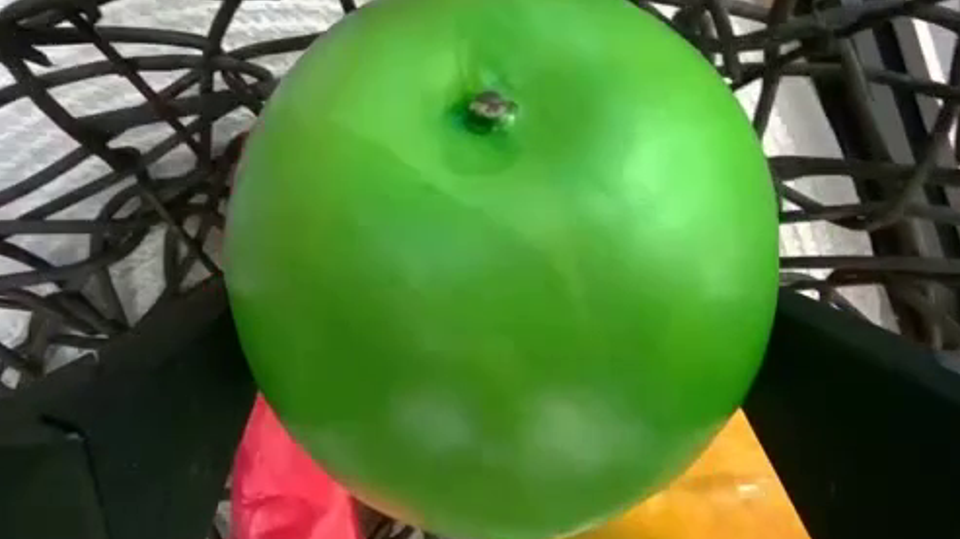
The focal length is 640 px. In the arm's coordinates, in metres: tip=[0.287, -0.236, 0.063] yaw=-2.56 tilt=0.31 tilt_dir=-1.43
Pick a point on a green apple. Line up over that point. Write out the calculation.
Green apple: pixel (499, 242)
Going straight down, the gripper lands at: (511, 312)
Gap right in the image ≈ -0.011 m
Gap up in the image ≈ 0.018 m
Image right, in the arm's axes = (cos(yaw), sin(yaw)) = (cos(-2.56), sin(-2.56)) = (-0.836, -0.549)
Image up, in the arm's axes = (-sin(yaw), cos(yaw)) = (0.549, -0.836)
Move = gap right · image right + gap up · image up = -0.011 · (-0.836, -0.549) + 0.018 · (0.549, -0.836) = (0.019, -0.009) m
Goal = tip + move = (0.287, -0.236) + (0.019, -0.009) = (0.306, -0.245) m
Distance to move = √(0.019² + (-0.009)²) = 0.021 m
Lined up to begin with (within 0.02 m)? 0.021 ≥ 0.02, so no
